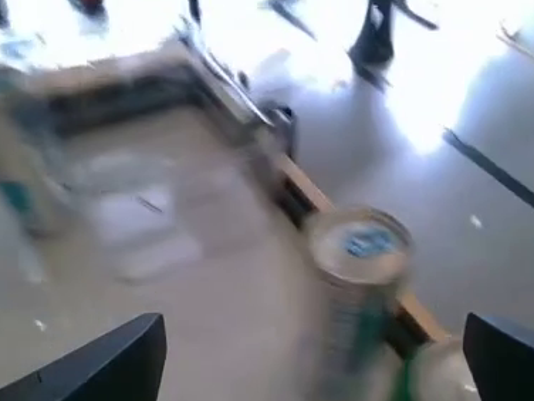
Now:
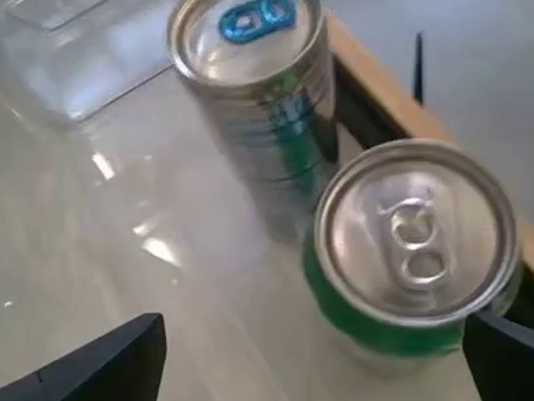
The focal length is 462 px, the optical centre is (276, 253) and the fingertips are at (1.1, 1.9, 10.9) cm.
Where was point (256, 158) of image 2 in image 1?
[333, 330]
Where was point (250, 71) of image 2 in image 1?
[356, 274]
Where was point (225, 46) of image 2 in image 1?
[345, 252]
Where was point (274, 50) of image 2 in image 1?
[378, 267]
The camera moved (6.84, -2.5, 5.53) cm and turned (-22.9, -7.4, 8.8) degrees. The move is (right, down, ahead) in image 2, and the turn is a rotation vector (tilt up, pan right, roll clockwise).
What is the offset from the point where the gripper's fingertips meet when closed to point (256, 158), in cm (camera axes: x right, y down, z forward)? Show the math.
In image 1: (333, 330)
Lens distortion: small
Without the rotation = (333, 330) rotated by (22.9, 7.4, -8.8) degrees = (394, 128)
Shift in x = 394 − 256 = 138 px
Pixels from centre = 394 − 276 = 118 px
Depth = (focal length × move right − pixels from centre × move ahead) / shift = (462 × 6.84 − 118 × 5.53) / 138 = (3160.08 − 652.54) / 138 = 2507.54 / 138 = 18.2 cm
Right of the camera = (x − centre x) × depth / focal length = (256 − 276) × 18.2 / 462 = -0.8 cm
Down from the camera = (y − centre y) × depth / focal length = (158 − 253) × 18.2 / 462 = -3.7 cm
Offset = (right, down, depth) − fingertips = (-0.8, -3.7, 18.2) − (1.1, 1.9, 10.9) = (-1.9, -5.6, 7.3) cm
Would closing now pinch that exact spot? no
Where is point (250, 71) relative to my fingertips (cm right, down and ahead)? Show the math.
In image 1: (356, 274)
Lens distortion: small
Without the rotation = (356, 274) rotated by (22.9, 7.4, -8.8) degrees = (415, 61)
Shift in x = 415 − 250 = 165 px
Pixels from centre = 415 − 276 = 139 px
Depth = (focal length × move right − pixels from centre × move ahead) / shift = (462 × 6.84 − 139 × 5.53) / 165 = (3160.08 − 768.67) / 165 = 2391.41 / 165 = 14.5 cm
Right of the camera = (x − centre x) × depth / focal length = (250 − 276) × 14.5 / 462 = -0.8 cm
Down from the camera = (y − centre y) × depth / focal length = (71 − 253) × 14.5 / 462 = -5.7 cm
Offset = (right, down, depth) − fingertips = (-0.8, -5.7, 14.5) − (1.1, 1.9, 10.9) = (-1.9, -7.6, 3.6) cm
Would closing now pinch that exact spot? no
